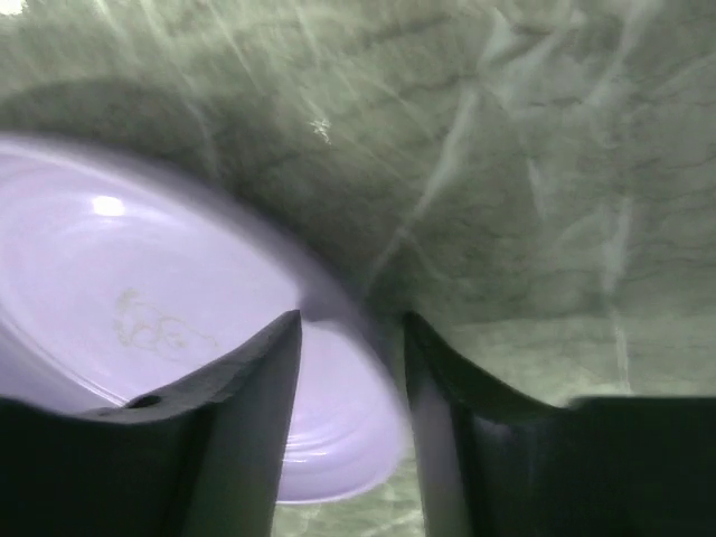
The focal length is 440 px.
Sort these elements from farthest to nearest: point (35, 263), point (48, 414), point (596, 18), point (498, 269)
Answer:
point (35, 263) → point (498, 269) → point (596, 18) → point (48, 414)

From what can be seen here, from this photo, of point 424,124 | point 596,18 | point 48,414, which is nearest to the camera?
point 48,414

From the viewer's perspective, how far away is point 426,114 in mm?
101

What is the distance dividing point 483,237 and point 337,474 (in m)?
0.13

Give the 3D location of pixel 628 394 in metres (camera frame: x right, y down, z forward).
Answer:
(0.092, 0.045, 0.154)

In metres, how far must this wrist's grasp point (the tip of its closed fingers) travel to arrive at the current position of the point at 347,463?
0.07

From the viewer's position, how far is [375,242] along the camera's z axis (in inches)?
5.10

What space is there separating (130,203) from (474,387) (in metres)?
0.11

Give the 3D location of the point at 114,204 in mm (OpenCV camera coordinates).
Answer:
(-76, -19, 133)

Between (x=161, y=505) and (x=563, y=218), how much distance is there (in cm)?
10.4

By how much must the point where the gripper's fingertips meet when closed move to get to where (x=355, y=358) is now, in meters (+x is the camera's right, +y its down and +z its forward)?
(0.001, 0.014, 0.005)

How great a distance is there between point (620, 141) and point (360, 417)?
128 mm

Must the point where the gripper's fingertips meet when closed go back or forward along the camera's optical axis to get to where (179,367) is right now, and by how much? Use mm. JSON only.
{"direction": "forward", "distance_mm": 30}

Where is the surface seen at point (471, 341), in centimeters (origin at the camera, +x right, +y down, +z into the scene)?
(3.6, 2.6, 15.1)

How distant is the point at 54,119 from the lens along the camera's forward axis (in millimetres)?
122

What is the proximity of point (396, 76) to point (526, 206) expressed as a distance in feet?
0.15

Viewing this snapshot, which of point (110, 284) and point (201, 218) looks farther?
point (110, 284)

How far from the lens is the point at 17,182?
0.437ft

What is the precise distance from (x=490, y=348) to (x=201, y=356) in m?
0.11

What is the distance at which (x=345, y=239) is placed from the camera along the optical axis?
13.1 centimetres

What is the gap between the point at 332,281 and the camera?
0.14 meters

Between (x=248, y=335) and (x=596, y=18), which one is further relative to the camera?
(x=248, y=335)

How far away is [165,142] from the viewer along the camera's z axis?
0.12 meters

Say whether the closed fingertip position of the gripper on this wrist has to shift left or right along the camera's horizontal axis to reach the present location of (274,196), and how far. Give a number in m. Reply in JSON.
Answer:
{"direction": "left", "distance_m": 0.021}

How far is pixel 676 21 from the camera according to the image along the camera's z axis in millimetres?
80

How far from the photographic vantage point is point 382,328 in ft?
0.51

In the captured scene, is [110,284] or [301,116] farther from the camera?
[110,284]
